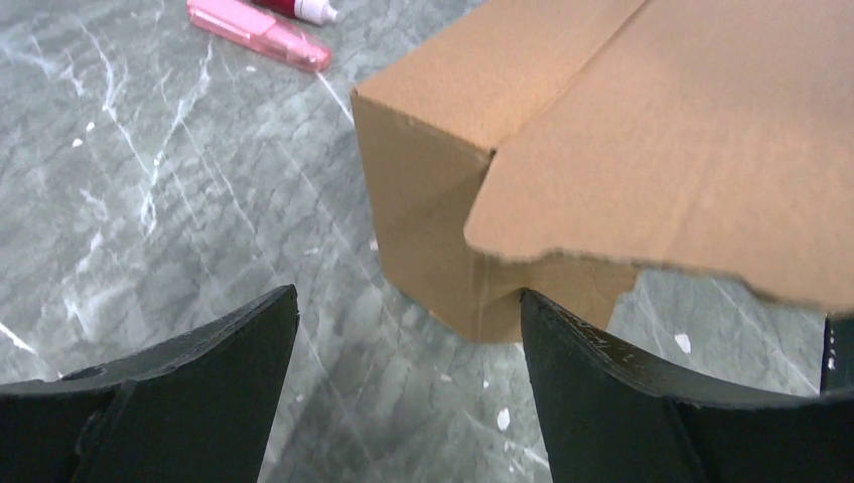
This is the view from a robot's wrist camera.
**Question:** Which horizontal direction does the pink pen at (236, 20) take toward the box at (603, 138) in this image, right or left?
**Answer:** right

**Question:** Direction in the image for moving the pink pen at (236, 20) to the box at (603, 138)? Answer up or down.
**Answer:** down

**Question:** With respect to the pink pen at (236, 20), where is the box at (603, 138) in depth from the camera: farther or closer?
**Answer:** closer

